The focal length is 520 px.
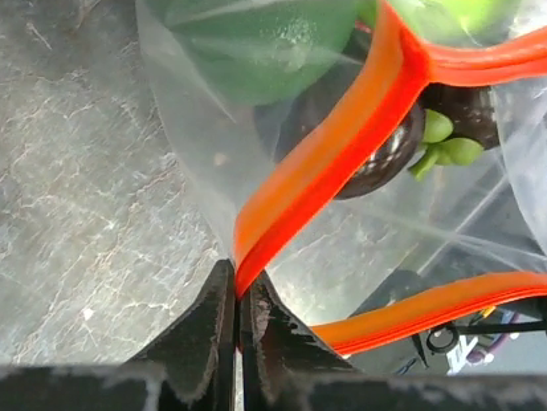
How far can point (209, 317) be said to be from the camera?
3.94 inches

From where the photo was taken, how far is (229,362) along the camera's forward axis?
0.081m

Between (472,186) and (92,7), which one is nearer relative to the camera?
(92,7)

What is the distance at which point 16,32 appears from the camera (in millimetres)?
189

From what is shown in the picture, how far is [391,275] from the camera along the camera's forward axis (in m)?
0.382

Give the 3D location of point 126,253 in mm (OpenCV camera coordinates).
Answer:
(-68, 22, 236)

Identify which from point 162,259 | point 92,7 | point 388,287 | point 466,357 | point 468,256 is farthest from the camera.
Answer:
point 466,357

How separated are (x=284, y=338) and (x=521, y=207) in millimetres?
467

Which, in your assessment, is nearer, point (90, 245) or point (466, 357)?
point (90, 245)

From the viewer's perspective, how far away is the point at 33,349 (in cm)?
21.3

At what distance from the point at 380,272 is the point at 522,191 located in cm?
21.2

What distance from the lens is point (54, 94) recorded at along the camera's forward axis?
0.665 feet

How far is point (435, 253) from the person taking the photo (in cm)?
41.6

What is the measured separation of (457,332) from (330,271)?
16.2 centimetres

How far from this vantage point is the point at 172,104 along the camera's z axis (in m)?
0.232

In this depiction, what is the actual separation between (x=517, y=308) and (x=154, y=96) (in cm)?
32.5

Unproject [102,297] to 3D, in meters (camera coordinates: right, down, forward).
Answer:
(-0.077, 0.042, 0.231)

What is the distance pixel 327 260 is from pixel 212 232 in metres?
0.095

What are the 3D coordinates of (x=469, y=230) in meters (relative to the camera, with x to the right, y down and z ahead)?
(0.164, 0.020, 0.441)

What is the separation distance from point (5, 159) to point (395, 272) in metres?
0.279

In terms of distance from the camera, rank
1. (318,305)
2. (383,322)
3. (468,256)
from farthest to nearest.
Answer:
(468,256)
(318,305)
(383,322)

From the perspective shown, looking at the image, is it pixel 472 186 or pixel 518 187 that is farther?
pixel 518 187

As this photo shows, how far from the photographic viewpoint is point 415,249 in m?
0.398
